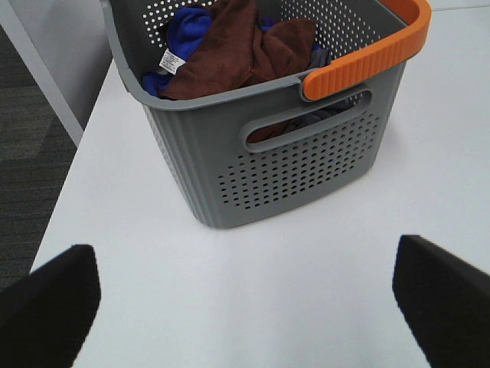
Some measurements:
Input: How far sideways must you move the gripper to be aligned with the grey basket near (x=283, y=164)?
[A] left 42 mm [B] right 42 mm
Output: B
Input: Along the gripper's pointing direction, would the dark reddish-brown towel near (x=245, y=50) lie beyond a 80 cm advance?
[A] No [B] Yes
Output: A
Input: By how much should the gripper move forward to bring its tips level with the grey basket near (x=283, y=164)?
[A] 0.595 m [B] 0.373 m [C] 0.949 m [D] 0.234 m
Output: D
